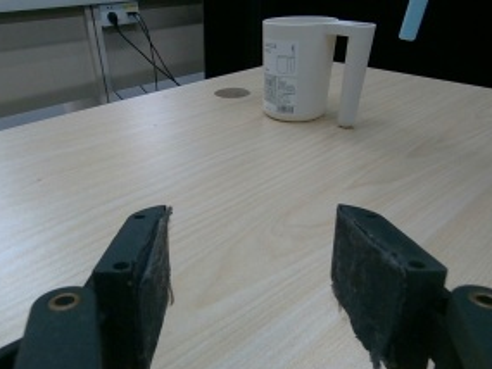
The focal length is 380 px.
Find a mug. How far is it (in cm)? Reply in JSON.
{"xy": [297, 64], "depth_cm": 36.7}
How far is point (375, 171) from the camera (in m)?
0.31
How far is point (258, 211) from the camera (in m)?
0.26
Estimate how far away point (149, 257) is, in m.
0.08
